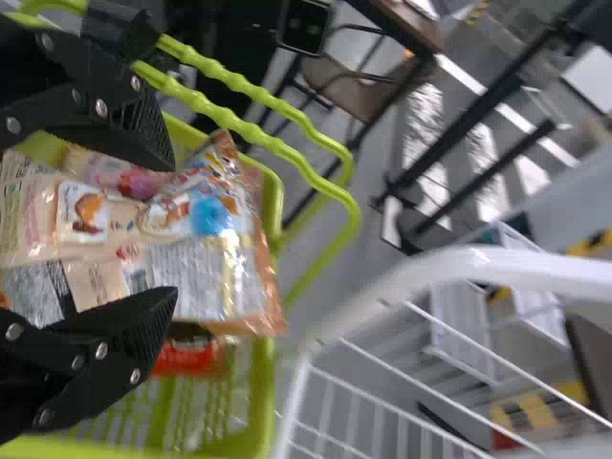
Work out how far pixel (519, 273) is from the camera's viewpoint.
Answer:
0.6 ft from the camera.
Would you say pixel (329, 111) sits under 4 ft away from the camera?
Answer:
No
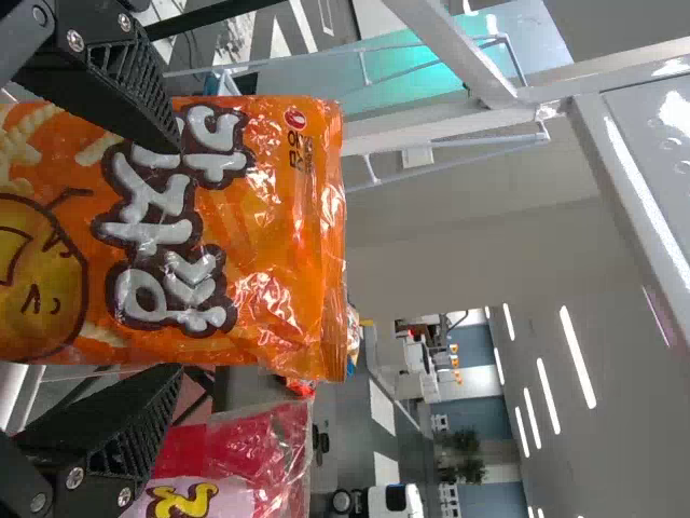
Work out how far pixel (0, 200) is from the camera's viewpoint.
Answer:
0.6 ft from the camera.
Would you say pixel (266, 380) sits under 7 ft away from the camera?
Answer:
Yes
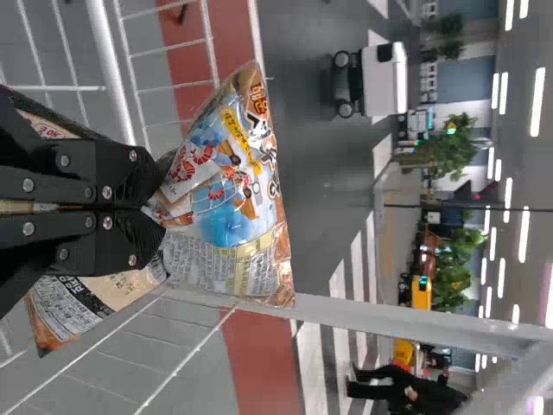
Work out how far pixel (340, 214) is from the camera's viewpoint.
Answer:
13.3 ft from the camera.
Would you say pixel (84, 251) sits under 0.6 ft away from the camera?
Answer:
Yes
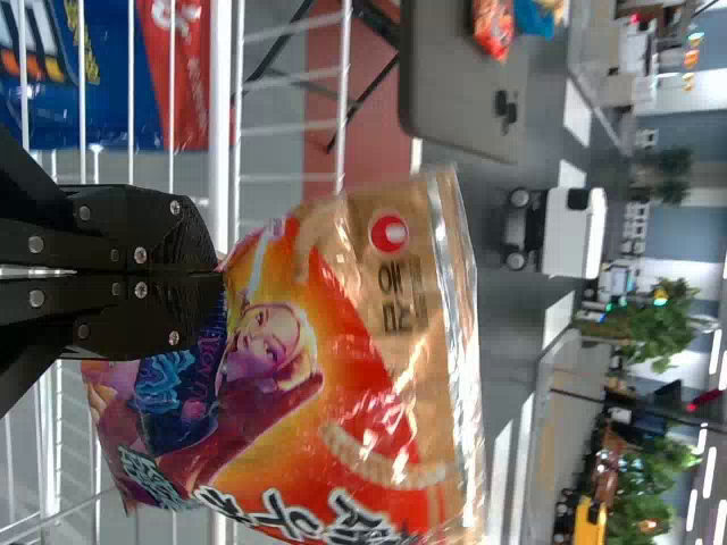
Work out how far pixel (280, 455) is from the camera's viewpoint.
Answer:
0.5 ft from the camera.
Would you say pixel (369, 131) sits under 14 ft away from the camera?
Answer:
Yes
